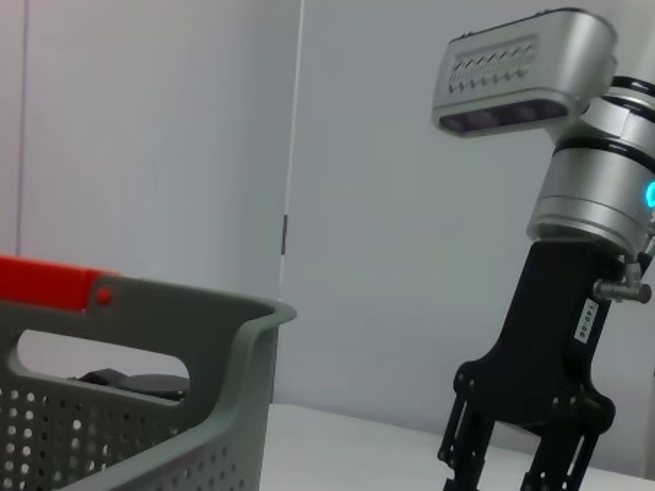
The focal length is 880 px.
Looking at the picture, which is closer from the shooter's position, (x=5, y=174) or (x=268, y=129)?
(x=5, y=174)

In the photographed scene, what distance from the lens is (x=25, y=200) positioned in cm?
59.9

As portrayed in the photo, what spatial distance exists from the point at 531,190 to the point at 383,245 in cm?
16.1

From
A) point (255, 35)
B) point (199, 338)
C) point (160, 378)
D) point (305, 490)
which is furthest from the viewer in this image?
point (255, 35)

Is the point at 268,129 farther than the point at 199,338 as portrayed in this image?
Yes

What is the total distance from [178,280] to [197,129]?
132 mm

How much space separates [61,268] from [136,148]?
0.756 ft

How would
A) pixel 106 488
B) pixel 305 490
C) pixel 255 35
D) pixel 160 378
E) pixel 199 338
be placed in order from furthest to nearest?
pixel 255 35 → pixel 305 490 → pixel 160 378 → pixel 199 338 → pixel 106 488

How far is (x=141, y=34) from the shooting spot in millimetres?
688

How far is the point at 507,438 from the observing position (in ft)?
2.92

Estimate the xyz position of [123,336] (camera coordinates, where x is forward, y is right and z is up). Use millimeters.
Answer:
(470, -107, -48)

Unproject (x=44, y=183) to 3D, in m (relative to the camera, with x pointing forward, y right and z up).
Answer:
(0.613, -0.192, 0.042)

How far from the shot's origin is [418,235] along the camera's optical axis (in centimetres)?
90.9

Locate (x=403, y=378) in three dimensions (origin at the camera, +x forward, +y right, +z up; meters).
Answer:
(0.926, 0.081, -0.142)

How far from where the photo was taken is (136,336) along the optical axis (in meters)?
0.47

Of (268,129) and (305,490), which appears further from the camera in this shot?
(268,129)

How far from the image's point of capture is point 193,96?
76.3cm

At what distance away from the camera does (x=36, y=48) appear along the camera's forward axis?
592 mm

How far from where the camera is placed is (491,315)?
89.2 centimetres

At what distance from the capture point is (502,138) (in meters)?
0.88

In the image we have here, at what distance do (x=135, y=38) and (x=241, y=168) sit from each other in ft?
0.64

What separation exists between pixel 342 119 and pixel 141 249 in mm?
295

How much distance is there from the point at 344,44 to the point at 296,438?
1.319ft
